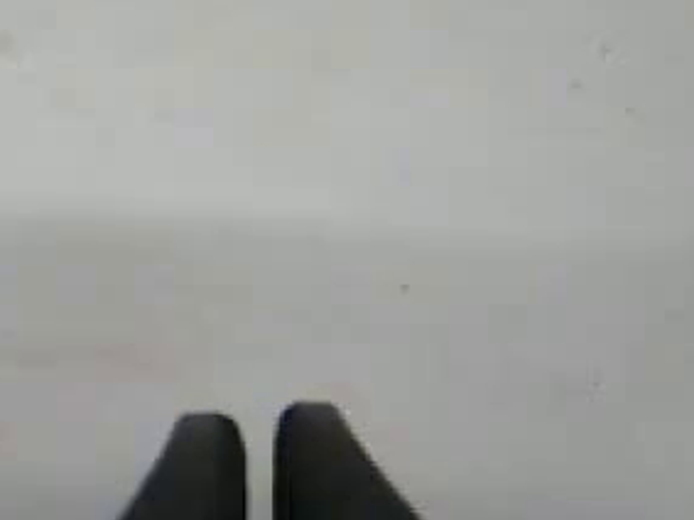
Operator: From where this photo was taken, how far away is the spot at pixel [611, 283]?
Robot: Close to 274 millimeters.
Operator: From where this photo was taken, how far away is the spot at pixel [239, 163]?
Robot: Close to 255 millimeters.
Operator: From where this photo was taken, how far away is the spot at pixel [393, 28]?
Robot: Close to 259 millimeters.
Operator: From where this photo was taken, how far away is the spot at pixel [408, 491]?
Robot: Close to 267 millimeters.
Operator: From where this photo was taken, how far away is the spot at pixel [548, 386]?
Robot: Close to 272 millimeters.
